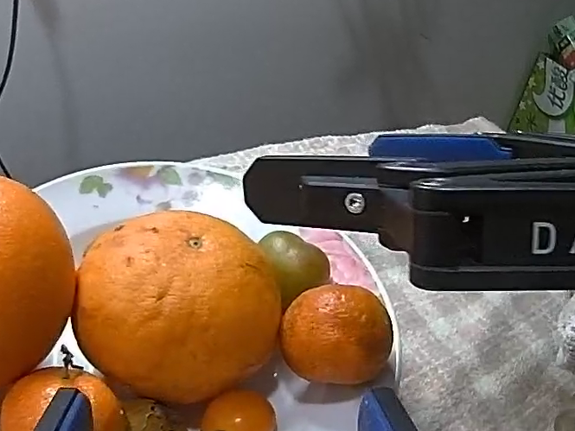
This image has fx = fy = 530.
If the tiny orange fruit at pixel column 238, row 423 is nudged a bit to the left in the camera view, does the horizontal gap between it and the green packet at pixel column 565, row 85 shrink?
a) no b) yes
a)

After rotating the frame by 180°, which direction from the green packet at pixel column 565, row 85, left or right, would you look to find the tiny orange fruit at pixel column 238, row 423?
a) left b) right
b)

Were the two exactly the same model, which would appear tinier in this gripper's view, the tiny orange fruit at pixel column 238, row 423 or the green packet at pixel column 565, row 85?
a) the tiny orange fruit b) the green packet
b)

